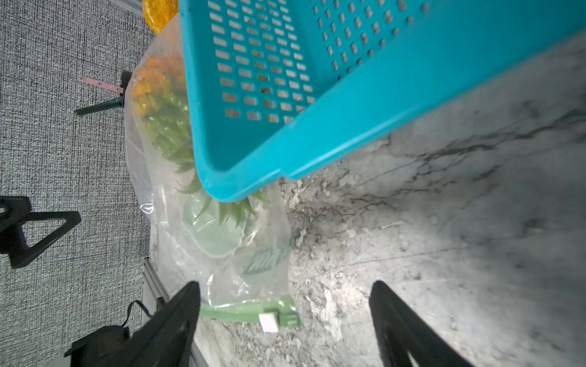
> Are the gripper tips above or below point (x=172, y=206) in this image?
The gripper tips appear below point (x=172, y=206) in the image.
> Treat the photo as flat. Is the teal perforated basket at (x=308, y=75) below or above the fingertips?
In the photo, the teal perforated basket at (x=308, y=75) is above the fingertips.
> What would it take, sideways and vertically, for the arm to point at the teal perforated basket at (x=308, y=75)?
1 inch right and 3 inches up to line up with the teal perforated basket at (x=308, y=75).
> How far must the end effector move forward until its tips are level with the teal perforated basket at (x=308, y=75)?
The teal perforated basket at (x=308, y=75) is 5 inches ahead.
